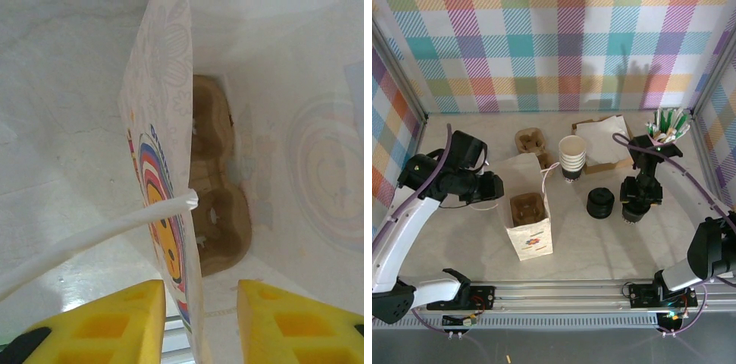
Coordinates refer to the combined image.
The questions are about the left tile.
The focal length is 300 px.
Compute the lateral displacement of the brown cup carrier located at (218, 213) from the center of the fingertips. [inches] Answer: 0.9 in to the right
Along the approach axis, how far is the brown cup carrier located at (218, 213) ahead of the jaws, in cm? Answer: approx. 24.1 cm
